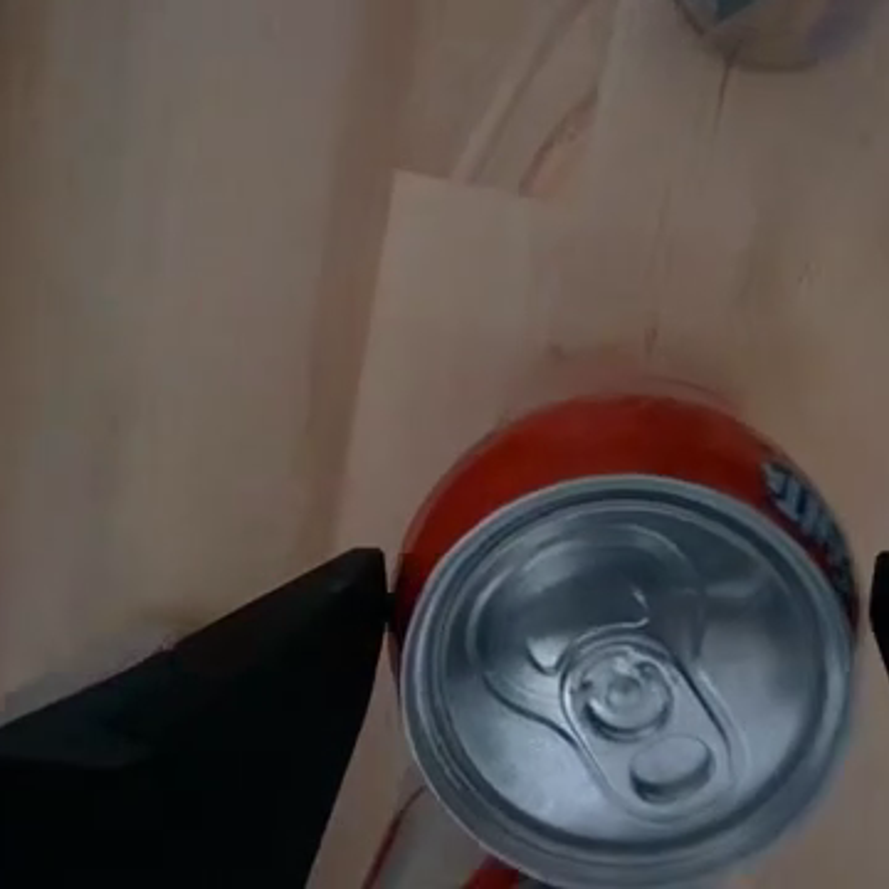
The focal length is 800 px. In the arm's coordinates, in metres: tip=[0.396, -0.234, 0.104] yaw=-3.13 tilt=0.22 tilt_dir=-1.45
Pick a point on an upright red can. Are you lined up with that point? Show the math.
Upright red can: at (621, 692)
Where the gripper would land: (637, 591)
Offset right in the image ≈ -0.003 m
Offset up in the image ≈ -0.007 m
Image right, in the arm's axes = (cos(yaw), sin(yaw)) = (cos(-3.13), sin(-3.13)) = (-1.000, -0.012)
Image up, in the arm's axes = (-sin(yaw), cos(yaw)) = (0.012, -1.000)
Move = offset right · image right + offset up · image up = -0.003 · (-1.000, -0.012) + (-0.007) · (0.012, -1.000) = (0.003, 0.007) m
New position = tip + move = (0.396, -0.234) + (0.003, 0.007) = (0.399, -0.227) m
Distance to move = √(0.003² + 0.007²) = 0.008 m
Lined up (within 0.02 m)? 0.008 < 0.02, so yes
